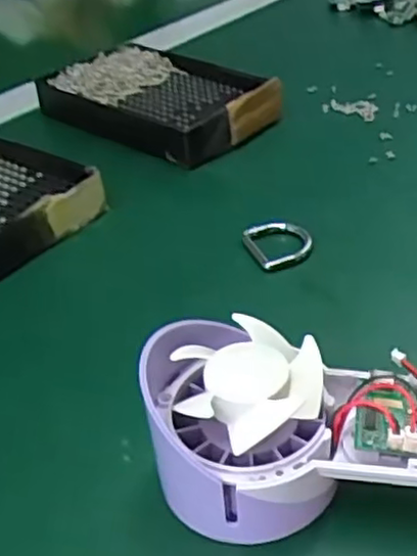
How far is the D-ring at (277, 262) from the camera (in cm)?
35.4
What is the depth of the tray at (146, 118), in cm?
46.2
